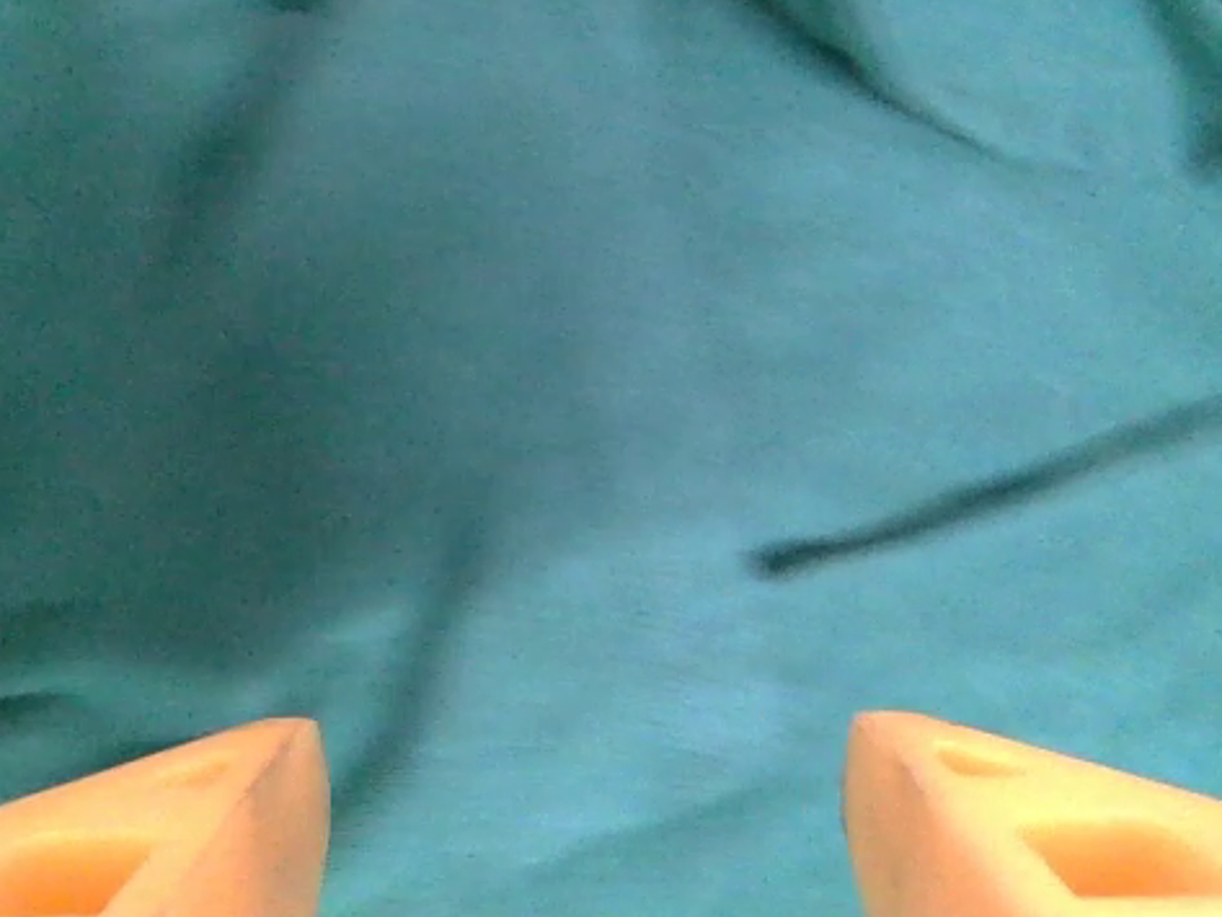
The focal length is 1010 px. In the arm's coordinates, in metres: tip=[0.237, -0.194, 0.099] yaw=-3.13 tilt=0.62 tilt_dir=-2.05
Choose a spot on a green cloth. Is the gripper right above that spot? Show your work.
Green cloth: at (342, 228)
Where the gripper would land: (432, 633)
Error right in the image: about -0.015 m
Error up in the image: about 0.068 m
Image right, in the arm's axes = (cos(yaw), sin(yaw)) = (cos(-3.13), sin(-3.13)) = (-1.000, -0.012)
Image up, in the arm's axes = (-sin(yaw), cos(yaw)) = (0.012, -1.000)
Move = error right * image right + error up * image up = -0.015 * (-1.000, -0.012) + 0.068 * (0.012, -1.000) = (0.016, -0.068) m
Target = tip + move = (0.237, -0.194) + (0.016, -0.068) = (0.253, -0.262) m
Distance to move = sqrt(0.016^2 + (-0.068)^2) = 0.070 m
Lined up (within 0.02 m)? 0.070 >= 0.02, so no
